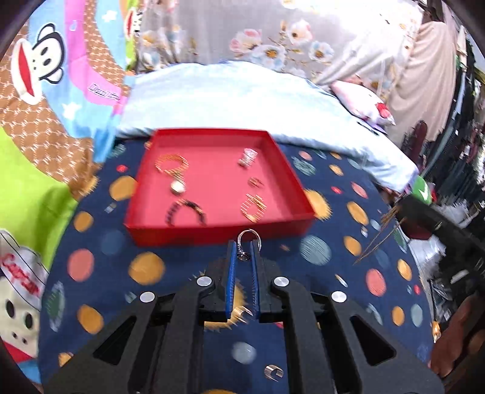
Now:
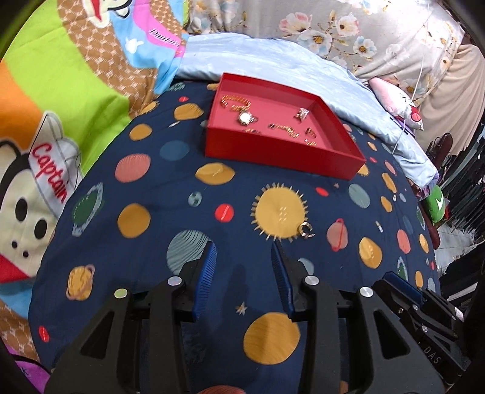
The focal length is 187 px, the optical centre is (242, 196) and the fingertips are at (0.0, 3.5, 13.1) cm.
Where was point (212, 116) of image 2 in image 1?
[136, 203]
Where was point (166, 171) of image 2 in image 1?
[106, 269]
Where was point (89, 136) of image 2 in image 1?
[42, 233]
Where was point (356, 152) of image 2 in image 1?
[306, 205]
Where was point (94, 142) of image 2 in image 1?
[48, 236]
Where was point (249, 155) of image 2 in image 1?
[176, 242]
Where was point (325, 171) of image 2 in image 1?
[267, 236]
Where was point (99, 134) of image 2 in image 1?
[51, 226]
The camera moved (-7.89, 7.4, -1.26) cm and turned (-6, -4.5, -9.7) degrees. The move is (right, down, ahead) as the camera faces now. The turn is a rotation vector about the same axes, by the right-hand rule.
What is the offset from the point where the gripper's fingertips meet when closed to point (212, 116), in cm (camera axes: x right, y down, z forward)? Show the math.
In image 1: (136, 203)
Lens distortion: too large to triangulate
Estimated depth: about 21.7 cm
Right of the camera: about -3.9 cm
Down from the camera: about -10.1 cm
Offset = (right, down, depth) - fingertips = (-3.9, -10.1, 21.7) - (0.0, 3.5, 13.1) = (-3.9, -13.6, 8.6) cm
Is that point where the fingertips would close? no
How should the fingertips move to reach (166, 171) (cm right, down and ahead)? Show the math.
In image 1: (106, 269)
Lens distortion: too large to triangulate
Estimated depth: about 21.4 cm
Right of the camera: about -9.3 cm
Down from the camera: about -3.1 cm
Offset = (right, down, depth) - fingertips = (-9.3, -3.1, 21.4) - (0.0, 3.5, 13.1) = (-9.3, -6.6, 8.3) cm
Is that point where the fingertips would close? no
